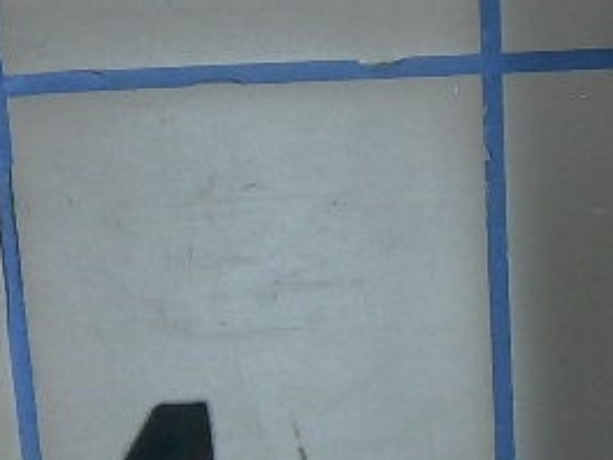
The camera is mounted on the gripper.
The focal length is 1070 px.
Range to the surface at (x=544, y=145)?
~503 mm
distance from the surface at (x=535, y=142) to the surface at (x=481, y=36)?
~57 mm
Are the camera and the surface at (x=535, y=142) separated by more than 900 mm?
Nope
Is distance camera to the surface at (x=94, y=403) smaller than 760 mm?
Yep
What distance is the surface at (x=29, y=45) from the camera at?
~528 mm
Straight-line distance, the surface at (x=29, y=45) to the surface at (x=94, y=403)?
~176 mm
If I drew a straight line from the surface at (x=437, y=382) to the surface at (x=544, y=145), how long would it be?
~127 mm
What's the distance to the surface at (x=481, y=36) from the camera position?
~497 mm
